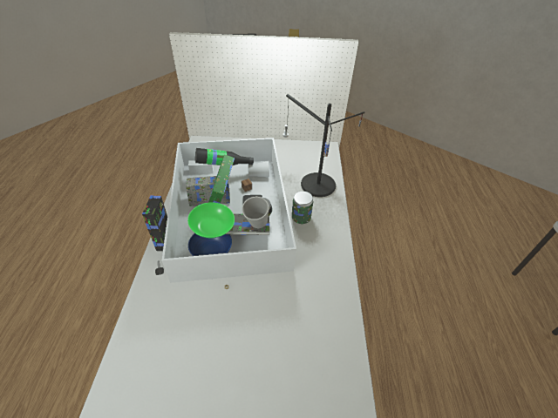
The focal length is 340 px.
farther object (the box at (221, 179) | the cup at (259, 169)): the cup
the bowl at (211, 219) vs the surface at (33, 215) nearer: the bowl at (211, 219)
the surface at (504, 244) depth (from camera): 227 centimetres
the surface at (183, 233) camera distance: 122 centimetres
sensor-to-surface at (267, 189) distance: 139 centimetres
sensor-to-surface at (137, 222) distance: 233 centimetres
